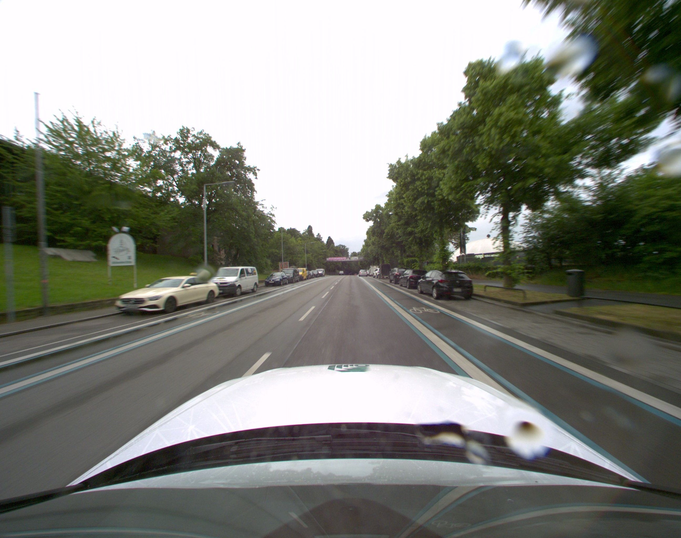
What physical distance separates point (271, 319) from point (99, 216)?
25600mm

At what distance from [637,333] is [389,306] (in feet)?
21.0

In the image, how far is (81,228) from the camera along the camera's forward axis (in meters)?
22.9

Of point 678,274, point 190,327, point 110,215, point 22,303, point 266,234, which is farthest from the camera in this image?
point 266,234

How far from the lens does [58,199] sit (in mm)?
20564

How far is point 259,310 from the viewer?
9.91m

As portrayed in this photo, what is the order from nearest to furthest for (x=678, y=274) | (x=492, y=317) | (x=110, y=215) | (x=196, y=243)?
(x=492, y=317) < (x=678, y=274) < (x=110, y=215) < (x=196, y=243)

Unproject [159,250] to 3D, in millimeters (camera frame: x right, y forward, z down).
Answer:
(-30511, 41725, -2689)

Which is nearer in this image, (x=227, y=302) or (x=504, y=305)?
(x=504, y=305)

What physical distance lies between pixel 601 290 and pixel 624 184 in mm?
5352

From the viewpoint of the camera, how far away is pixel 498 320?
23.5 feet

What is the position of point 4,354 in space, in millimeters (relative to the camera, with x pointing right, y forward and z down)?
(-7158, 5353, 1811)

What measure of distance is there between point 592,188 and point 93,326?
22.6 metres

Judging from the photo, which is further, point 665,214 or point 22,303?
point 665,214

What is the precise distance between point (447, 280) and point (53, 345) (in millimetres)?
13226

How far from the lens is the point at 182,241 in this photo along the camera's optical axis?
36.2 metres

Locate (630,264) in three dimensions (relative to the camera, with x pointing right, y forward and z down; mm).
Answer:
(14730, 13167, -168)

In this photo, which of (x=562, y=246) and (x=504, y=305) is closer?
(x=504, y=305)

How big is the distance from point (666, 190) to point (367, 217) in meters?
26.7

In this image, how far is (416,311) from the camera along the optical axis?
8.66 meters

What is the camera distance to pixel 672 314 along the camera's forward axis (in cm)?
591

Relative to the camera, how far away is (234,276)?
16.4m

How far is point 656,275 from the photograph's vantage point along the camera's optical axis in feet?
35.0
